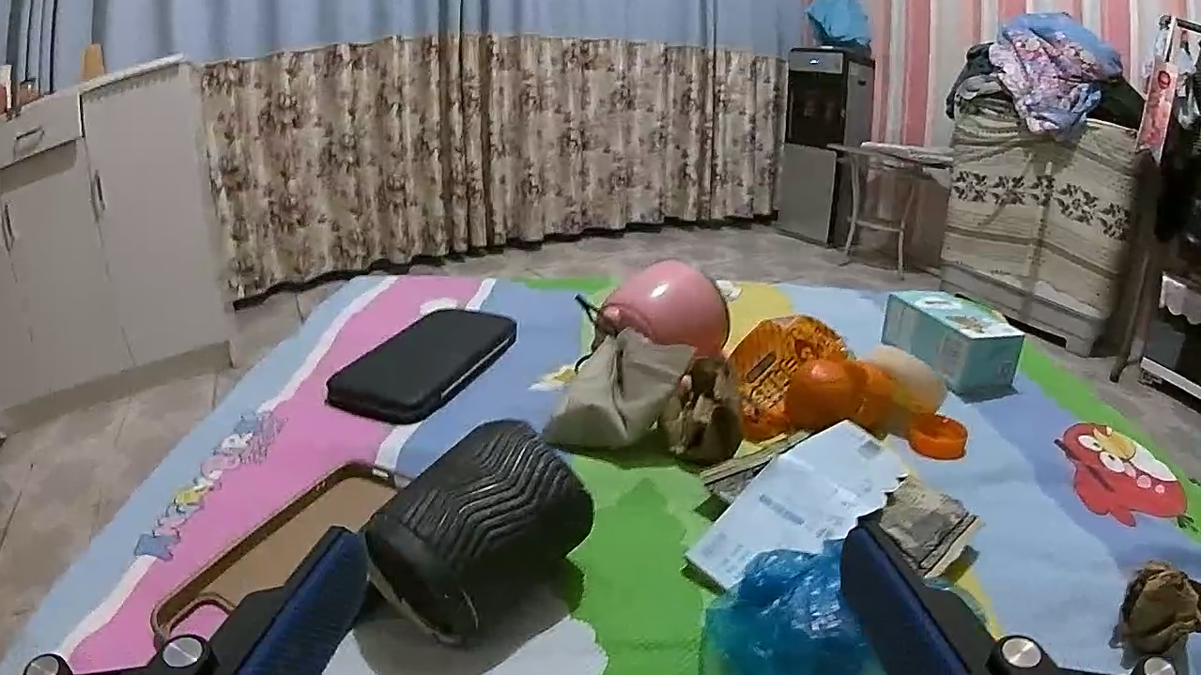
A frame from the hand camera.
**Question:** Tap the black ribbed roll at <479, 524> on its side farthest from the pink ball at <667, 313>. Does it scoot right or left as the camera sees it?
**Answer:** right

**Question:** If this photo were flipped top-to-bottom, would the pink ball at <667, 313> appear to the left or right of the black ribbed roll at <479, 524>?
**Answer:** right

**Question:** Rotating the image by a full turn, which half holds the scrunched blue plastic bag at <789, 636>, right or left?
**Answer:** right

